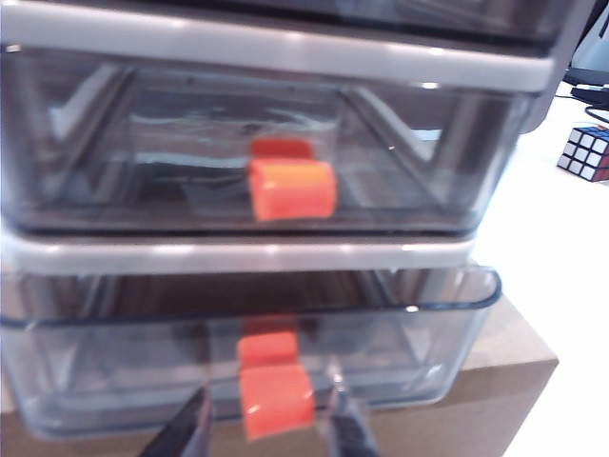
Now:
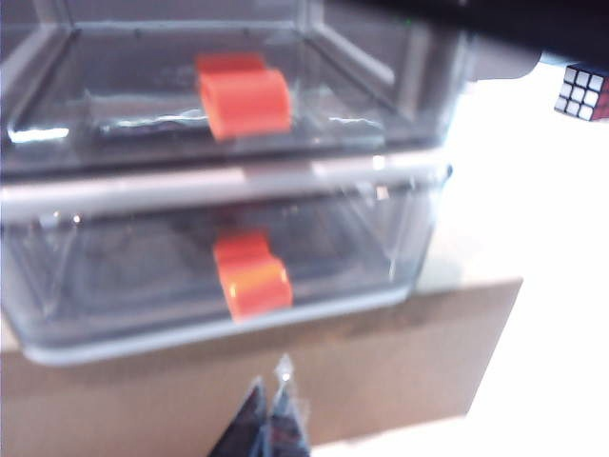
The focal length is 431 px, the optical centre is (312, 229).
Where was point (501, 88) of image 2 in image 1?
hidden
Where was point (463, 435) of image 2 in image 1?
out of view
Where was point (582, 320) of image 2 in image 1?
[589, 387]
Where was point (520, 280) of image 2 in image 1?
[555, 360]
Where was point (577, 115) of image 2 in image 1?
[578, 174]
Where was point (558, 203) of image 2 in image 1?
[562, 262]
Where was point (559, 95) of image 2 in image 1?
[563, 153]
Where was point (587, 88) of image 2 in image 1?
[591, 149]
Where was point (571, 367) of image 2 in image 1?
[579, 437]
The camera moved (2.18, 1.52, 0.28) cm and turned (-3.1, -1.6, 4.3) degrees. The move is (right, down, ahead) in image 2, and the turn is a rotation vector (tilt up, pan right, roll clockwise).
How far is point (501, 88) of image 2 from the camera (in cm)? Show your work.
Same point in image 1: hidden, so can't triangulate
Depth by eye ≈ 68.0 cm
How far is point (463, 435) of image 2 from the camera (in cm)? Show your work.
Same point in image 1: out of view, so can't triangulate
Depth by eye ≈ 20.8 cm
